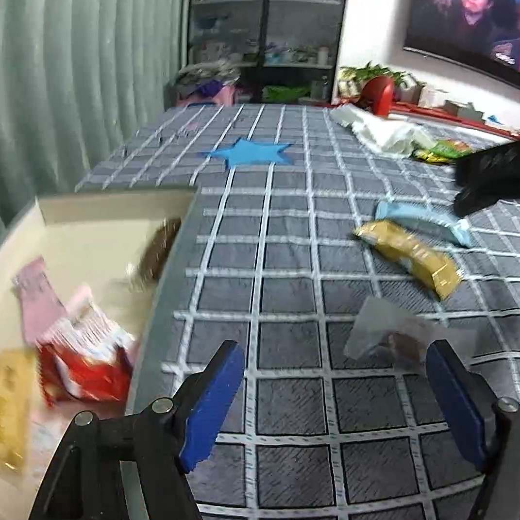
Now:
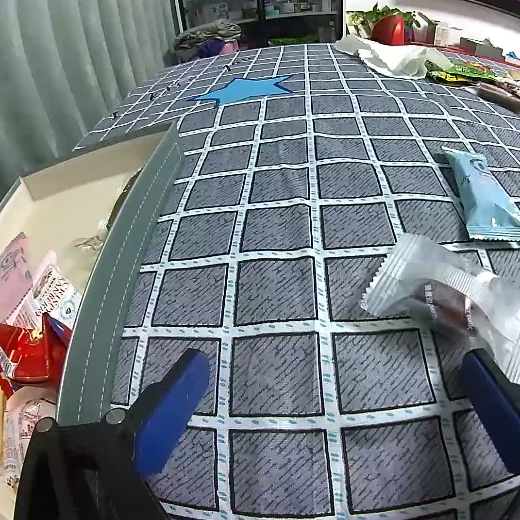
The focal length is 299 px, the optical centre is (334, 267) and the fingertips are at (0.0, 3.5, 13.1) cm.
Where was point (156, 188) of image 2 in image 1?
[185, 246]
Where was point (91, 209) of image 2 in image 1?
[117, 250]
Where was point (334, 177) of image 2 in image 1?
[331, 255]
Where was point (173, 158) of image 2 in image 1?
[197, 217]
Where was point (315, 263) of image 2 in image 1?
[318, 325]
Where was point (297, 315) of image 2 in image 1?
[307, 364]
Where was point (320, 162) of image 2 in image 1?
[320, 241]
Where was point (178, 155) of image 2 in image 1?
[199, 215]
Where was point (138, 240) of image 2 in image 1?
[173, 290]
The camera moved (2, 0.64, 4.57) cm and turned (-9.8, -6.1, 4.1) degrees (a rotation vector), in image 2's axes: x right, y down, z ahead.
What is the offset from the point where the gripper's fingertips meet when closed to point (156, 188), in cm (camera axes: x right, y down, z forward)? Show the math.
Match in image 1: (185, 246)
Lens distortion: too large to triangulate
Estimated depth ≈ 15.2 cm
Right of the camera ≈ -10.7 cm
Down from the camera ≈ -4.7 cm
From the fingertips = (right, down, depth) − fingertips = (-10.7, -4.7, 15.2) − (0.0, 3.5, 13.1) = (-10.7, -8.2, 2.1) cm
If I closed now, would that point be between the fingertips? no
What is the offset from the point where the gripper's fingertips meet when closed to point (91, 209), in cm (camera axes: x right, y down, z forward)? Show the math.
Match in image 1: (117, 250)
Lens distortion: too large to triangulate
Estimated depth ≈ 16.4 cm
Right of the camera ≈ -18.1 cm
Down from the camera ≈ -4.3 cm
From the fingertips = (right, down, depth) − fingertips = (-18.1, -4.3, 16.4) − (0.0, 3.5, 13.1) = (-18.1, -7.8, 3.3) cm
If I closed now, would that point be between the fingertips? no
